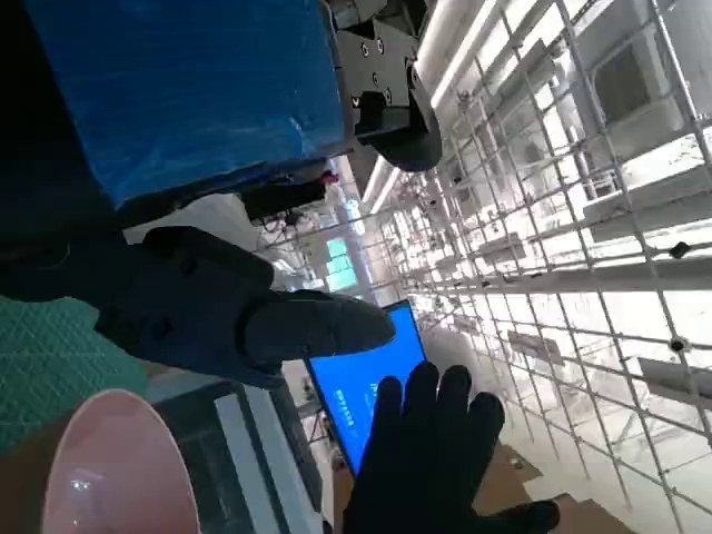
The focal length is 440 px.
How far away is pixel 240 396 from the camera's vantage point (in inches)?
43.02

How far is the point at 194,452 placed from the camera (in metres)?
1.080

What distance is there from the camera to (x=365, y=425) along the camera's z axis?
4.428 feet

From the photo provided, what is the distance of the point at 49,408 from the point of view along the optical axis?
1.221 feet

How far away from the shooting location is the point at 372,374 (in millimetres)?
1342

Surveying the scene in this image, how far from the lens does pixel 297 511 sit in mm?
1099

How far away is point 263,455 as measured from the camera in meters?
1.096

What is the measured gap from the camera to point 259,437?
3.594 ft

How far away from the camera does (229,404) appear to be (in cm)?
108.0
